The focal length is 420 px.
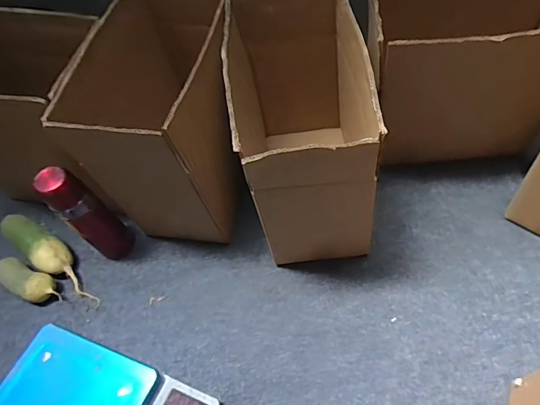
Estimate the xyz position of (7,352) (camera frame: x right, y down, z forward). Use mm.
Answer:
(-474, 277, 815)

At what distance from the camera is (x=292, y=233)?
756 millimetres

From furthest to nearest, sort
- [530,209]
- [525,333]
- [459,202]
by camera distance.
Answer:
1. [459,202]
2. [530,209]
3. [525,333]

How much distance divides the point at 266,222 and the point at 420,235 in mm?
311

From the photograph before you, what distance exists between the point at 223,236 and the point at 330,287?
239 millimetres

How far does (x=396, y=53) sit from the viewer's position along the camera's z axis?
0.761m

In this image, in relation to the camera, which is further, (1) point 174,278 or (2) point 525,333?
(1) point 174,278

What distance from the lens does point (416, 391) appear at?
646 mm

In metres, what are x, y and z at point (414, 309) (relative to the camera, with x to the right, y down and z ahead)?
(0.264, 0.194, 0.718)

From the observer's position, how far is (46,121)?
0.624 metres

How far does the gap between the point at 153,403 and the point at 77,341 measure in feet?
0.556

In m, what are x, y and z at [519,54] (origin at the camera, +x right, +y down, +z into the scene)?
(0.453, -0.268, 0.714)

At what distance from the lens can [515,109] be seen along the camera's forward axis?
753mm

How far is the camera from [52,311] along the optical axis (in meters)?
0.851

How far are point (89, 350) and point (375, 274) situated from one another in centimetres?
50.1

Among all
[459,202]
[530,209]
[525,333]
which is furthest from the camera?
[459,202]

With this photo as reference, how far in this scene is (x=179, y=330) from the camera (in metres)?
0.778

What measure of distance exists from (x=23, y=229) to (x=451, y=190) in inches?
35.21

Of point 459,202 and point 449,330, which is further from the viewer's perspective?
point 459,202

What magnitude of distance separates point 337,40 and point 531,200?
466mm

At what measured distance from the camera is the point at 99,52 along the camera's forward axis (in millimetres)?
722

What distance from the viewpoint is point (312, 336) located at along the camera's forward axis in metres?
0.733

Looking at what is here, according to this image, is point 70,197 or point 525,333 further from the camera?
point 70,197
